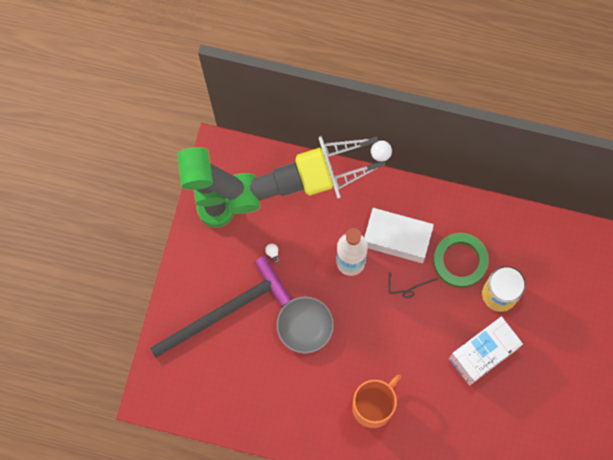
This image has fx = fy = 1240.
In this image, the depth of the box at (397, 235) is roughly 256 centimeters.
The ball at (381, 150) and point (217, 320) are 51 centimeters apart.
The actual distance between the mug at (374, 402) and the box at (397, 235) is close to 35 centimeters.
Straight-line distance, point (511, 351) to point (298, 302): 45 centimeters.
